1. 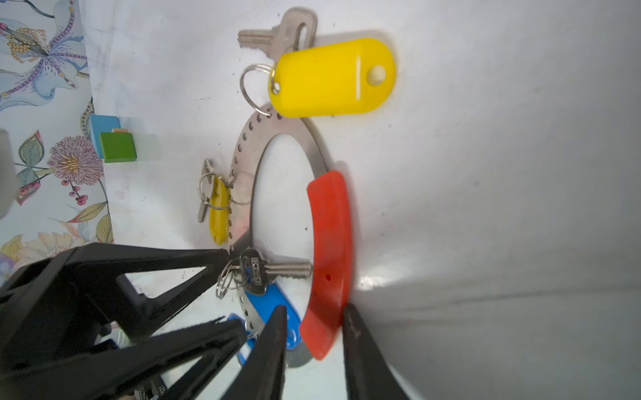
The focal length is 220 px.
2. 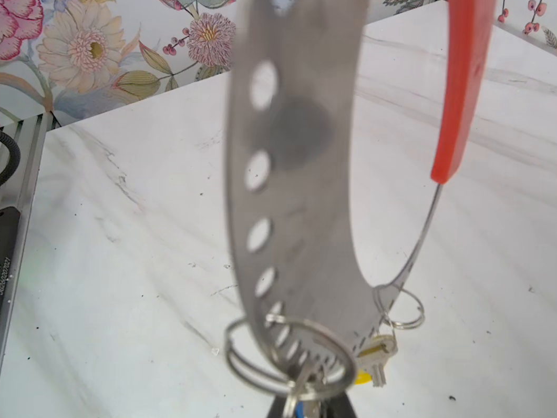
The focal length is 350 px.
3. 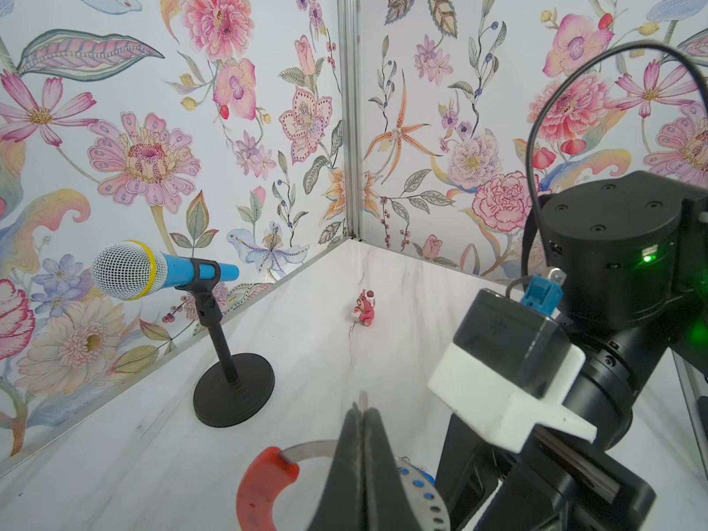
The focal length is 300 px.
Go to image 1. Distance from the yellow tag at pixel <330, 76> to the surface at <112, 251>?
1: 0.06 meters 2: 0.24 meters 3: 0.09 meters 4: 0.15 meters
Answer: 4: 0.15 meters
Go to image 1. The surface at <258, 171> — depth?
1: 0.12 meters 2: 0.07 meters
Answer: 1: 0.12 meters
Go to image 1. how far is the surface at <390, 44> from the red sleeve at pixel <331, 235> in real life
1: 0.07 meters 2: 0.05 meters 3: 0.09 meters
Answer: 1: 0.07 meters
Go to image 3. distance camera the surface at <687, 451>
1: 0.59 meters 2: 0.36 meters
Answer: 2: 0.36 meters
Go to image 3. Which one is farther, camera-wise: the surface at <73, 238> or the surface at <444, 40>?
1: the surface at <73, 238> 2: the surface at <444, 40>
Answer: 2: the surface at <444, 40>
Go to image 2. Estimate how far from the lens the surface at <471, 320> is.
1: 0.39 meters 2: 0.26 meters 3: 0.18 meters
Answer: 2: 0.26 meters
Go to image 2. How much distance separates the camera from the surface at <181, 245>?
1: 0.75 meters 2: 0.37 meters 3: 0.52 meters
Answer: 2: 0.37 meters
